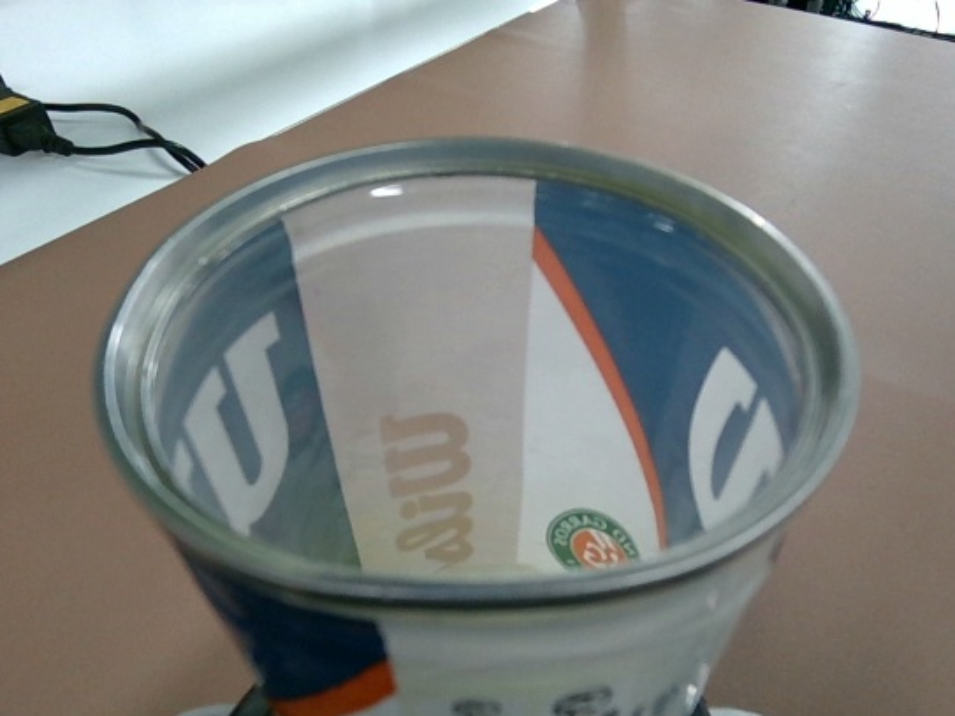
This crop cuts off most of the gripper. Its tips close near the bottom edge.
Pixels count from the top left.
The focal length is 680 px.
Am I, at my fingertips, closer than 5 centimeters to the can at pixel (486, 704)? Yes or no?
no
